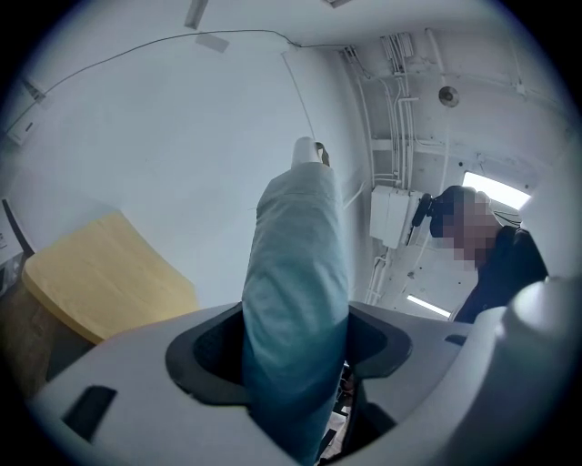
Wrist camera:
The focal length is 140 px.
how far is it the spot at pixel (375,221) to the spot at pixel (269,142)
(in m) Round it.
1.89 m

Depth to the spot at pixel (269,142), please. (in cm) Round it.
82 cm

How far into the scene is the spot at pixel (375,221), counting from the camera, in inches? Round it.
77 in

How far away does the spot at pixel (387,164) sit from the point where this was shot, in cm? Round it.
166 cm

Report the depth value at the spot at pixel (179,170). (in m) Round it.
0.55 m

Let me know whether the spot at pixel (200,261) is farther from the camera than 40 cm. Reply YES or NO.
YES

